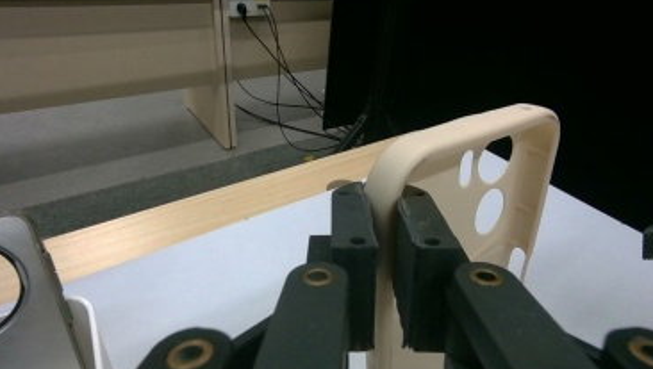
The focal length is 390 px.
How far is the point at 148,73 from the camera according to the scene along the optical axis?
152.2cm

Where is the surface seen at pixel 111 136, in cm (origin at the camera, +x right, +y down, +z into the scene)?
(-104.0, -23.4, 192.3)

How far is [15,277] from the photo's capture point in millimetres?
380

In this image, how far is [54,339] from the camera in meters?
0.215

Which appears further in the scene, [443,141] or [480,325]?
[443,141]

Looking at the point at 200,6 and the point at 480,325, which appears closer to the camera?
the point at 480,325

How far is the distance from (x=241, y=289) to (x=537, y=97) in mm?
1016

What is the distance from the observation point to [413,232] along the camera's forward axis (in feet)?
0.268

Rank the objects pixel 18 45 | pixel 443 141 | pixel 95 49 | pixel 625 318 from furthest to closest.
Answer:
1. pixel 95 49
2. pixel 18 45
3. pixel 625 318
4. pixel 443 141

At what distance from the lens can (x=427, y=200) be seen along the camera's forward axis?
0.097m

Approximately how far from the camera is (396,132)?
158.0 centimetres

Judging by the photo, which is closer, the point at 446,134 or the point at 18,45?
the point at 446,134

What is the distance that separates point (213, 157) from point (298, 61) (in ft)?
1.964

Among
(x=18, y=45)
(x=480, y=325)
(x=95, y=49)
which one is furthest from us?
(x=95, y=49)

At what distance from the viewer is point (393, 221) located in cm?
10.2

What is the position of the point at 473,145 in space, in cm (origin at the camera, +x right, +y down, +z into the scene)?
(5.1, -1.3, 13.1)

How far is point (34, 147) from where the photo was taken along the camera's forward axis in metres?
1.801

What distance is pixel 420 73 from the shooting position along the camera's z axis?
139.2 cm

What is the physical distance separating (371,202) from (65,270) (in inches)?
15.79

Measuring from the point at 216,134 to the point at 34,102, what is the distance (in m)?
0.720

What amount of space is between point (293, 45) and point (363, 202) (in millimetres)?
1783

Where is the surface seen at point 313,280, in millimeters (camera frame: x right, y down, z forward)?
(-2, 17, 70)

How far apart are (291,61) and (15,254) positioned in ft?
5.582
